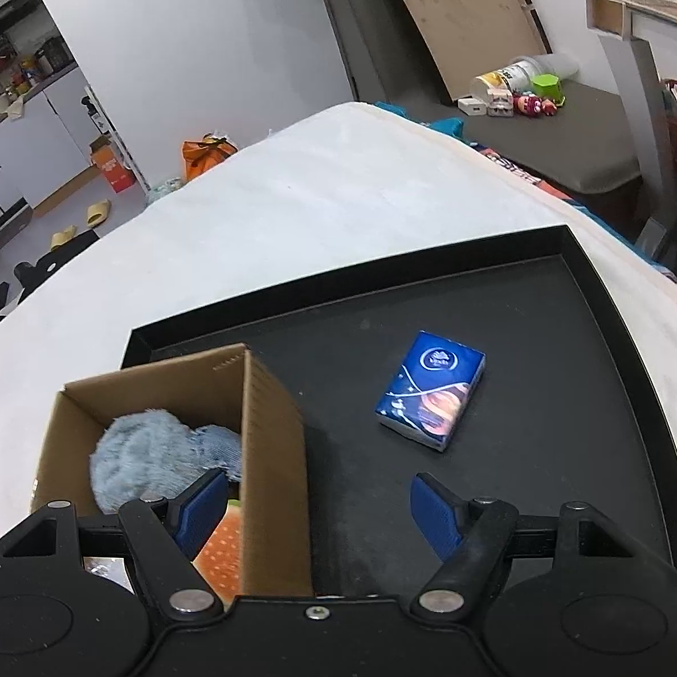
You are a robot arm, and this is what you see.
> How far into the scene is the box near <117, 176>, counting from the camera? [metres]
Approximately 1.620m.
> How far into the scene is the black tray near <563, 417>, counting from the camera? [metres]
Approximately 0.231m.
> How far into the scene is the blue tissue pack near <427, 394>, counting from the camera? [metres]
Approximately 0.246m.
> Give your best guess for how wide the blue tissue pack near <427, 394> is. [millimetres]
roughly 47mm
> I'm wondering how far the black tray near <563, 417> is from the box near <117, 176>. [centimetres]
Close to 197.6cm.
